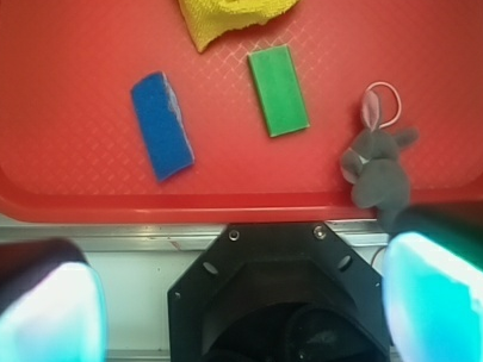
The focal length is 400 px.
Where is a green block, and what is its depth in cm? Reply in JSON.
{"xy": [273, 70], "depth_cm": 27.9}
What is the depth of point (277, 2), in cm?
26.0
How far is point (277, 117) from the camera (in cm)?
27.8
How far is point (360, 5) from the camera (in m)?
0.298
